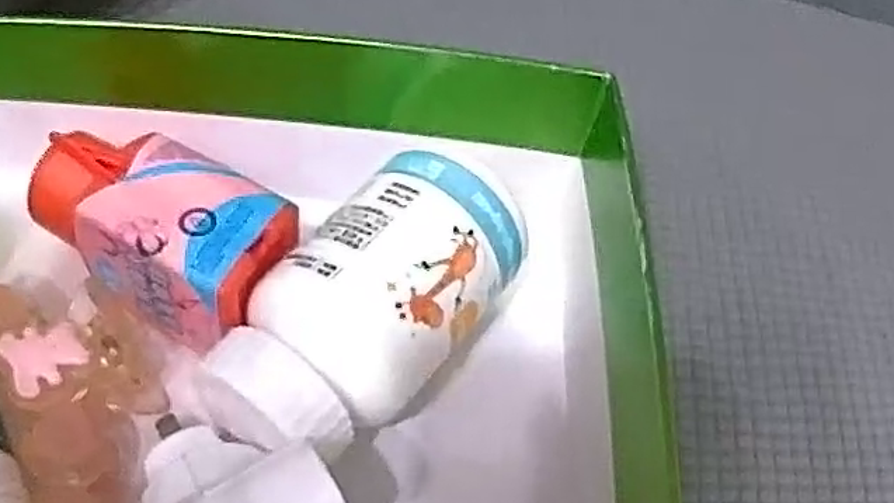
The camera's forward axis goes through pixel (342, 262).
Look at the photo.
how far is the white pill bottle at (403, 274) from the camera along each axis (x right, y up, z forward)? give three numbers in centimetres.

(1.6, 0.2, 22.0)

